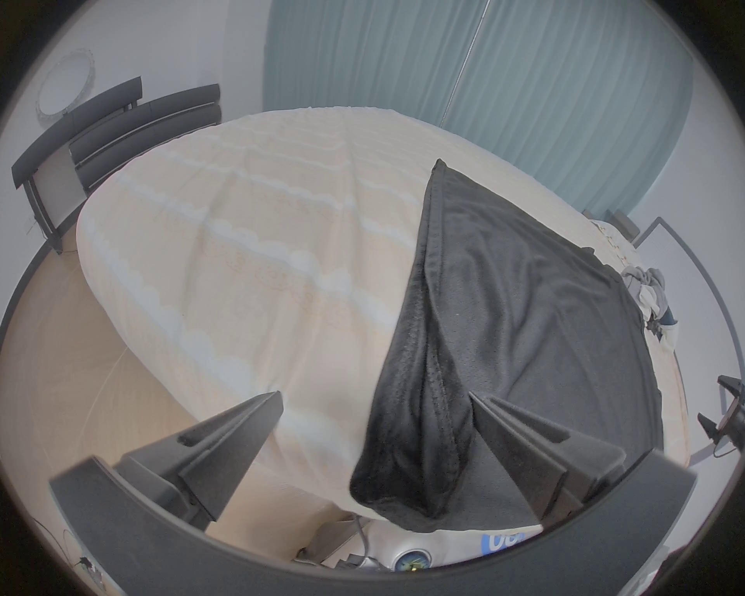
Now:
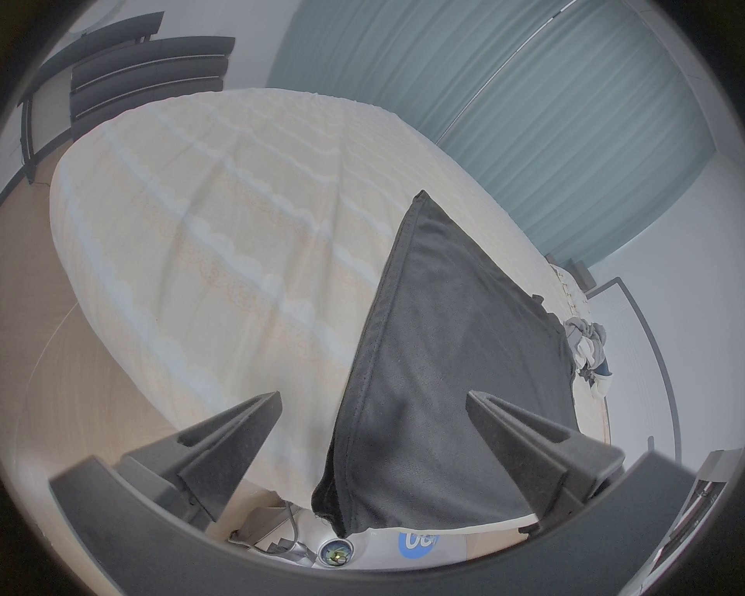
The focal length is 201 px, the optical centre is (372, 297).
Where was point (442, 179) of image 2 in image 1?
[455, 153]
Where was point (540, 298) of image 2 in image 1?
[591, 249]
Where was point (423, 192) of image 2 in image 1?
[440, 161]
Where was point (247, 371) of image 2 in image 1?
[282, 352]
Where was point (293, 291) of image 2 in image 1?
[324, 264]
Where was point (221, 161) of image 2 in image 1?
[234, 172]
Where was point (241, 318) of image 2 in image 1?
[271, 298]
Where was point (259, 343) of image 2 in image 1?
[293, 320]
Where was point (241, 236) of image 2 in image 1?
[264, 225]
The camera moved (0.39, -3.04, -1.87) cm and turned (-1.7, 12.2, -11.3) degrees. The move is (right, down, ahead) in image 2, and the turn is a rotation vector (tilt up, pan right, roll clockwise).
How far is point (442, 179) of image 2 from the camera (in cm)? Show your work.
In image 1: (455, 153)
Lens distortion: too large to triangulate
Depth by eye ≈ 52.2 cm
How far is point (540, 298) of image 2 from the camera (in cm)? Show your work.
In image 1: (591, 249)
Lens distortion: too large to triangulate
Depth by eye ≈ 44.8 cm
